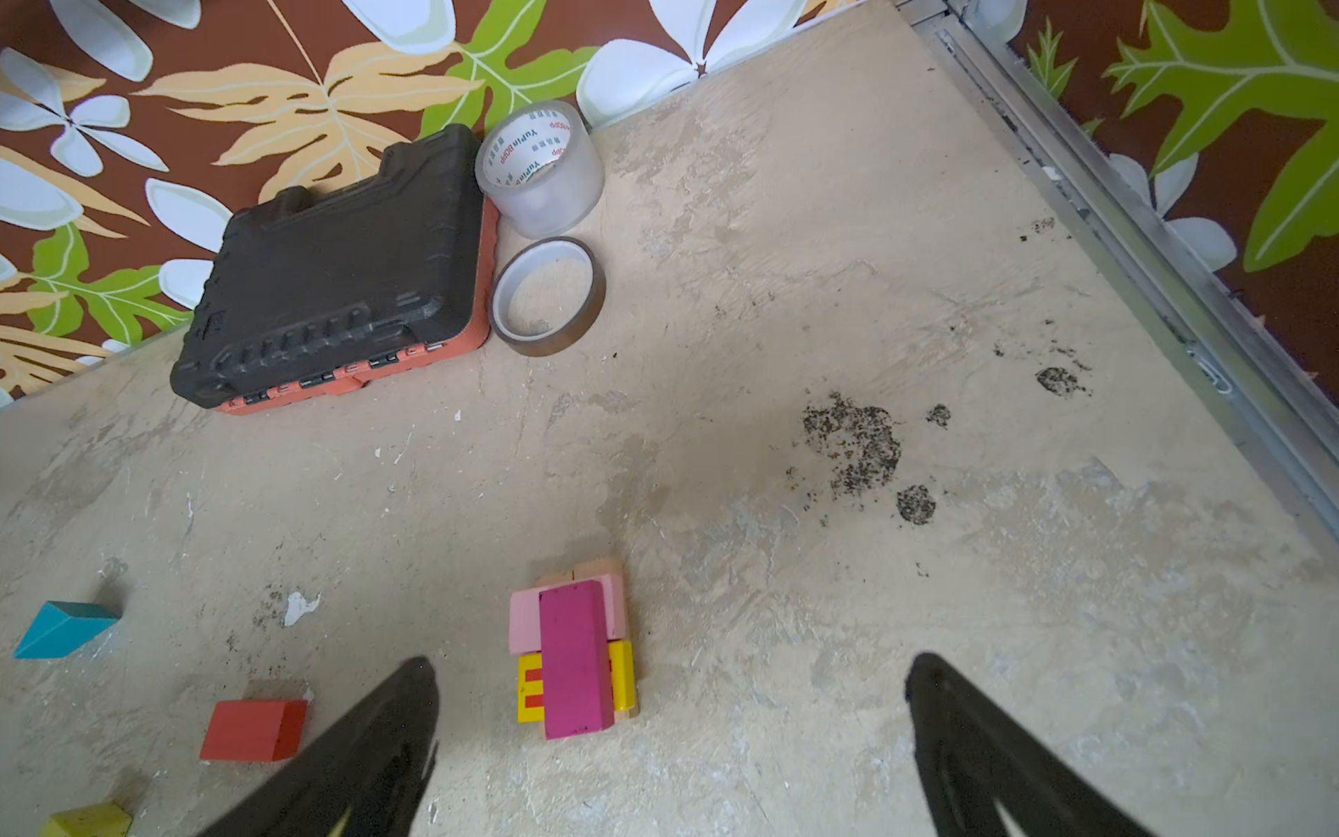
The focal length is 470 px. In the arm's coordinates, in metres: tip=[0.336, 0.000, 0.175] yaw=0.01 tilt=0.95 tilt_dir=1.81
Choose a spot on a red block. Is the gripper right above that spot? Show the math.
Red block: at (253, 727)
Spot straight below the gripper: (762, 668)
Offset right in the image ~ -0.311 m
Offset up in the image ~ -0.030 m
Image right, in the arm's axes = (cos(yaw), sin(yaw)) = (cos(0.01), sin(0.01)) = (1.000, 0.010)
Image up, in the arm's axes = (-sin(yaw), cos(yaw)) = (-0.010, 1.000)
Move = offset right * image right + offset up * image up = -0.311 * (1.000, 0.010) + (-0.030) * (-0.010, 1.000) = (-0.311, -0.033) m
Goal = tip + move = (0.336, 0.000) + (-0.311, -0.033) = (0.025, -0.033) m
Length of the move = sqrt((-0.311)**2 + (-0.033)**2) = 0.313 m
Lined up (within 0.02 m)? 0.313 >= 0.02, so no
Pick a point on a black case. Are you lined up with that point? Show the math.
Black case: at (341, 277)
Spot straight below the gripper: (762, 668)
Offset right in the image ~ -0.287 m
Offset up in the image ~ 0.252 m
Image right, in the arm's axes = (cos(yaw), sin(yaw)) = (cos(0.01), sin(0.01)) = (1.000, 0.010)
Image up, in the arm's axes = (-sin(yaw), cos(yaw)) = (-0.010, 1.000)
Move = offset right * image right + offset up * image up = -0.287 * (1.000, 0.010) + 0.252 * (-0.010, 1.000) = (-0.290, 0.249) m
Goal = tip + move = (0.336, 0.000) + (-0.290, 0.249) = (0.046, 0.249) m
Length of the move = sqrt((-0.290)**2 + 0.249**2) = 0.382 m
Lined up (within 0.02 m)? 0.382 >= 0.02, so no
